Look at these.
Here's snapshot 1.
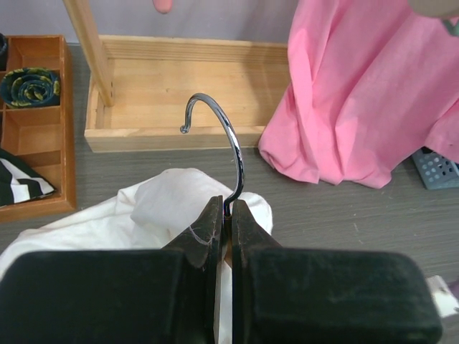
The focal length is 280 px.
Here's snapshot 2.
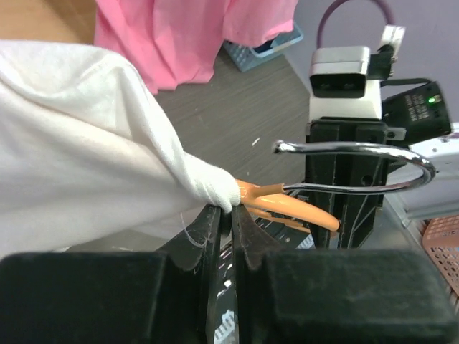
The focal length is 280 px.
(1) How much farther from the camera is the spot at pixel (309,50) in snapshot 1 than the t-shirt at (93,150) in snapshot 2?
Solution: 38.5 centimeters.
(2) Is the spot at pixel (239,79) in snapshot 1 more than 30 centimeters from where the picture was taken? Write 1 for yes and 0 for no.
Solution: 1
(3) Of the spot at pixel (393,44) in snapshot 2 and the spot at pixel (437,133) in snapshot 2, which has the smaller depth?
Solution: The spot at pixel (393,44) in snapshot 2.
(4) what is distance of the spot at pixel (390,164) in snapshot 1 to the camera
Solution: ~56.5 centimeters.
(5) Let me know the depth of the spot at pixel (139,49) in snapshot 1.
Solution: ~57.6 centimeters.
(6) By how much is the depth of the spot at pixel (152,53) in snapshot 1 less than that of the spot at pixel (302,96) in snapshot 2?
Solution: 24.8 centimeters.
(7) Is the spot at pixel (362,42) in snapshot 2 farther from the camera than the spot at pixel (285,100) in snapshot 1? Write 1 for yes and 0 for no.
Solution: 1
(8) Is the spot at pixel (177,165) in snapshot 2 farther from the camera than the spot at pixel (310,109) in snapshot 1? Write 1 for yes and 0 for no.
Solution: 0
